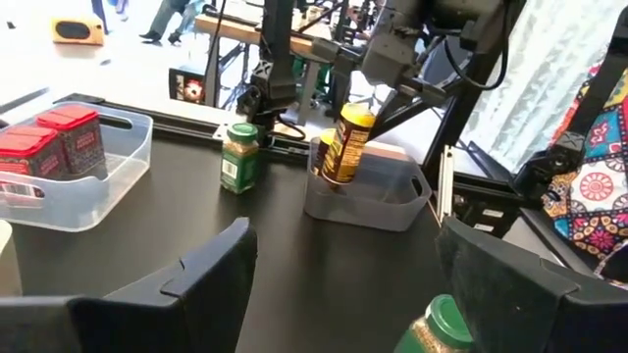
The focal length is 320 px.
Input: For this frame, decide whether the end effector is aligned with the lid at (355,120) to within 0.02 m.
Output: No
